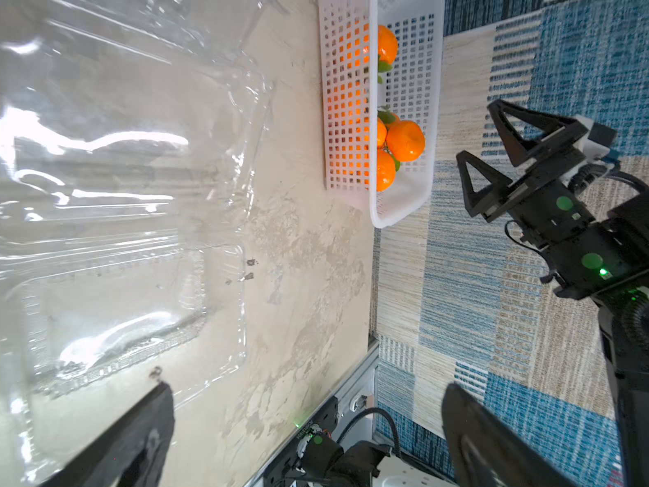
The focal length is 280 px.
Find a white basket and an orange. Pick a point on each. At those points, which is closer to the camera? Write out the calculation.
White basket: pixel (408, 91), depth ≈ 52.9 cm
Orange: pixel (405, 141), depth ≈ 44.5 cm
Depths: 44.5 < 52.9
Answer: orange
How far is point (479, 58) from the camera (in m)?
0.489
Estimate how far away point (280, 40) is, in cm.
33.7
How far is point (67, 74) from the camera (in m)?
0.191
